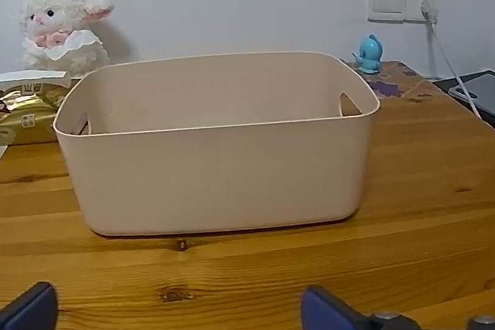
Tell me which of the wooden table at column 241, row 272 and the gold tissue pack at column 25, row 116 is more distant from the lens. gold tissue pack
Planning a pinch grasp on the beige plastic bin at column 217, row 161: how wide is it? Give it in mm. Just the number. 265
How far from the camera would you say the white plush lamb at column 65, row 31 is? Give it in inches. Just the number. 26.7
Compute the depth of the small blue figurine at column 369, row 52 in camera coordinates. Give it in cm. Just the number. 76.3
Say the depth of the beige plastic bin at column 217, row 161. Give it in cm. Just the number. 36.7
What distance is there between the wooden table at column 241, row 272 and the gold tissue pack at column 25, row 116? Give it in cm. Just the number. 40.8
